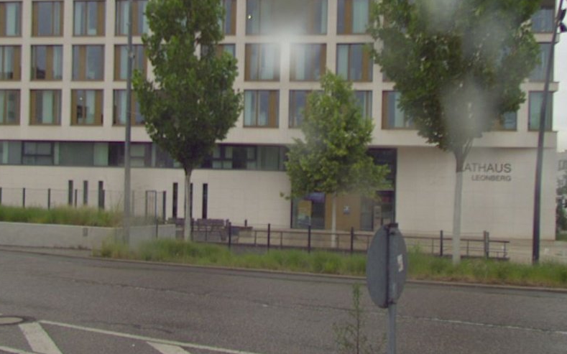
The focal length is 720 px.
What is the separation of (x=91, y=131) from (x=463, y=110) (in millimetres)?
40861

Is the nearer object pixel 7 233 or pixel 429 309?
pixel 429 309

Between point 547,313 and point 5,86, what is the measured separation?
4993 centimetres

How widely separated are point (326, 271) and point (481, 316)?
526 centimetres

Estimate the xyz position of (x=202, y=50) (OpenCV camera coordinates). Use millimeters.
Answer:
(-2131, -3230, 18742)

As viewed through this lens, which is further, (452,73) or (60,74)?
(60,74)

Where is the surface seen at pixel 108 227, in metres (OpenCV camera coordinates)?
(-4.79, 1.37, 19.30)

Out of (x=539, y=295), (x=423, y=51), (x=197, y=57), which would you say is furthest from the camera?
(x=197, y=57)

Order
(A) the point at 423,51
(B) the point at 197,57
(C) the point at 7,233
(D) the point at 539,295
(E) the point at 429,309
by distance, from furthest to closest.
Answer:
(C) the point at 7,233
(B) the point at 197,57
(A) the point at 423,51
(D) the point at 539,295
(E) the point at 429,309

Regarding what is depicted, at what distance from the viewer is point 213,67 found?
57.7 feet

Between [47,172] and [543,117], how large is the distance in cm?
3964

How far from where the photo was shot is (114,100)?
52.5 m

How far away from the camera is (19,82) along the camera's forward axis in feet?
173

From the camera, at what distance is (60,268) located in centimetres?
1571

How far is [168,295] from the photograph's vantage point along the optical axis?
36.4 feet

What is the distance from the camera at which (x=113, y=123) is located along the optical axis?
174ft

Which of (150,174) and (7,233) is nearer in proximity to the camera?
(7,233)

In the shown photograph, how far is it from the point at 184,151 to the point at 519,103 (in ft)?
26.2

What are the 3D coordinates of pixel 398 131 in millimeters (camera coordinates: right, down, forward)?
(7925, -3065, 50985)

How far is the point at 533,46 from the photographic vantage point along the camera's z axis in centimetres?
1459

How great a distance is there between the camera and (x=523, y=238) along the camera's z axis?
50.9 metres

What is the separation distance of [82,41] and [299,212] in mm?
20525

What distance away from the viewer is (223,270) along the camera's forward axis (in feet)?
49.2
